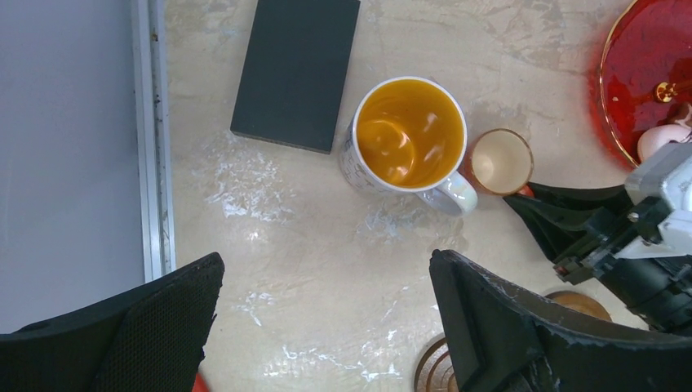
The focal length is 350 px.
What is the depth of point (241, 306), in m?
0.36
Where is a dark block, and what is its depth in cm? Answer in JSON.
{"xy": [301, 36], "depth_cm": 34.7}
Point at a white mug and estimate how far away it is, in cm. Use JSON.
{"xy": [407, 97], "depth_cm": 29.0}
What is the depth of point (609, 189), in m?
0.27
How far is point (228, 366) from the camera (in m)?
0.35
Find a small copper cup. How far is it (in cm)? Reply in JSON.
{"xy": [498, 162], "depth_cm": 35.8}
